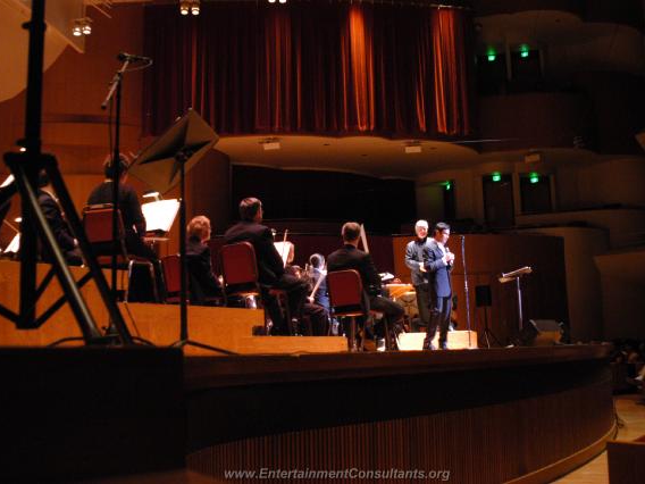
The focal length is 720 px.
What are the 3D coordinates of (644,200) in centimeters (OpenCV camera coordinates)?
(746, -96, 1657)

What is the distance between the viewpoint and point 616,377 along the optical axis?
539 inches

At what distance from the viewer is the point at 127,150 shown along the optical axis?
11.8 meters

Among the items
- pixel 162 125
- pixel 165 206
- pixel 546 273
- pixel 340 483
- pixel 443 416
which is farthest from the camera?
pixel 546 273

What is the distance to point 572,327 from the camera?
16.4 meters

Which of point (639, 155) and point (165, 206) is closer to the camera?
point (165, 206)

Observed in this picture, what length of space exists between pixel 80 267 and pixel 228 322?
3.61ft

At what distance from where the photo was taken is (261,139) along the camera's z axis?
1309 cm

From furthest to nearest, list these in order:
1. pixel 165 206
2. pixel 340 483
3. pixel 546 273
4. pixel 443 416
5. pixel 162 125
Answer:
pixel 546 273, pixel 162 125, pixel 165 206, pixel 443 416, pixel 340 483

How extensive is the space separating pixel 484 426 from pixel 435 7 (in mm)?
11086

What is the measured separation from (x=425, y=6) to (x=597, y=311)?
26.7 ft

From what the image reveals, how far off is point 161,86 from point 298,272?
17.5 ft

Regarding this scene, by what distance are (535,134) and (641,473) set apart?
507 inches

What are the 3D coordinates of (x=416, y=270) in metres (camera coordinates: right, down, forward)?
(0.97, 0.30, 7.43)

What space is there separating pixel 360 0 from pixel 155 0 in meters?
3.88

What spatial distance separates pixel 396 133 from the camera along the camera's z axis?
1340 centimetres

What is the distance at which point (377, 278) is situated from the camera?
246 inches

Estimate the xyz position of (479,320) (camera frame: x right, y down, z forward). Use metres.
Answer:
(3.07, 1.54, 14.03)

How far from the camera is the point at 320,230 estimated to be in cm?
1483

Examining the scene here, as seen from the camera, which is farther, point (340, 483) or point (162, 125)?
point (162, 125)

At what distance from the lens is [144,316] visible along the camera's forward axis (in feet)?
13.5

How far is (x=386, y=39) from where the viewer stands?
527 inches

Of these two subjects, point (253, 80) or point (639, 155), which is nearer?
point (253, 80)
